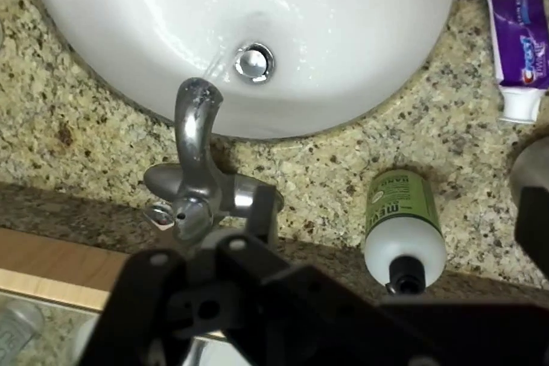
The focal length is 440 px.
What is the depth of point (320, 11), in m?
0.519
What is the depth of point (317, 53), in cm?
55.1
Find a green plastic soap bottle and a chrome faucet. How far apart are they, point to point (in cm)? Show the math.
Green plastic soap bottle: pixel (403, 225), depth: about 35.5 cm
Chrome faucet: pixel (193, 130), depth: about 39.0 cm
Difference in the image plane: about 19.5 cm
Depth difference = 39.0 - 35.5 = 3.5 cm
Total distance = sqrt(difference in the image plane^2 + depth difference^2) = sqrt(19.5^2 + 3.5^2) = 19.8 cm
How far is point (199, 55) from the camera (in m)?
0.569
